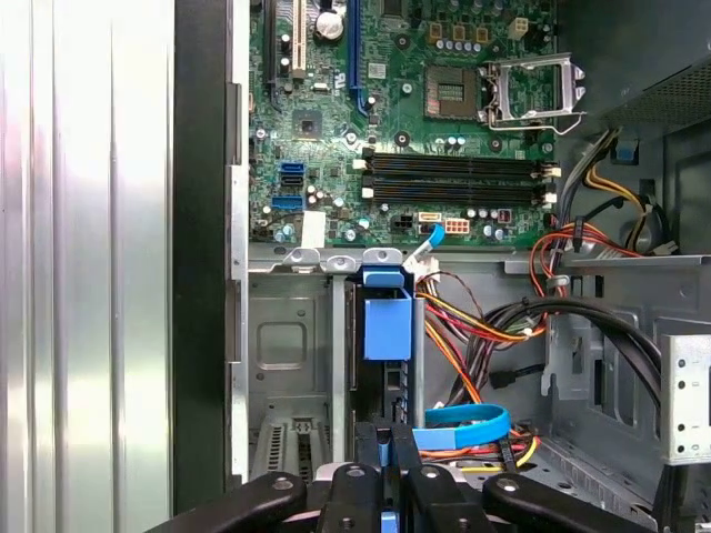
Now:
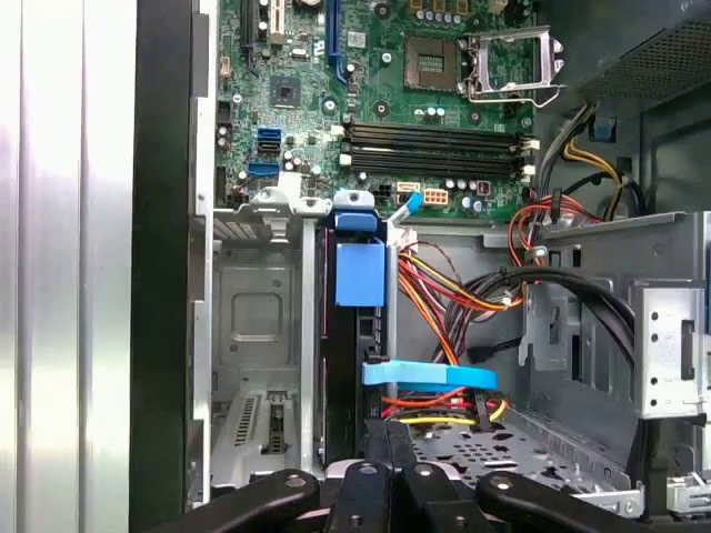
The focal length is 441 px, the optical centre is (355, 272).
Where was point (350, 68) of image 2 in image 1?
[371, 101]
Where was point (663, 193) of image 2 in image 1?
[688, 215]
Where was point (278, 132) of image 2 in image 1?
[301, 166]
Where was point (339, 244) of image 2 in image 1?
[367, 300]
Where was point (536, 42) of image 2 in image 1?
[556, 68]
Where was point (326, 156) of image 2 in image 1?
[348, 187]
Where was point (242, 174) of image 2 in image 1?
[267, 209]
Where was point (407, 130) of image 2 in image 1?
[428, 160]
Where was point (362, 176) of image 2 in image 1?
[384, 207]
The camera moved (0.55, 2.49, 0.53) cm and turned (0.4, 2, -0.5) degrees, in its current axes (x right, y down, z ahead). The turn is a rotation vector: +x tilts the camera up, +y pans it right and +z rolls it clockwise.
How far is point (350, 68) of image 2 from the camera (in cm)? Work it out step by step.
Same point in image 1: (371, 101)
Lens distortion: small
Corrected for the turn = (371, 101) rotated by (-0.4, -2, 0.5) degrees = (357, 105)
Disparity in y = 105 - 68 = 37 px
Pixels from centre = 105 - 272 = -167 px
Depth = (focal length * move down - pixels from centre * move ahead) / disparity = (441 * 2.49 - (-167) * 0.53) / 37 = (1098.09 - (-88.51)) / 37 = 1186.6 / 37 = 32.1 cm
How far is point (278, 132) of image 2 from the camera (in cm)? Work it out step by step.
Same point in image 1: (301, 166)
Lens distortion: small
Corrected for the turn = (301, 166) rotated by (-0.4, -2, 0.5) degrees = (286, 168)
Disparity in y = 168 - 132 = 36 px
Pixels from centre = 168 - 272 = -104 px
Depth = (focal length * move down - pixels from centre * move ahead) / disparity = (441 * 2.49 - (-104) * 0.53) / 36 = (1098.09 - (-55.12)) / 36 = 1153.21 / 36 = 32.0 cm
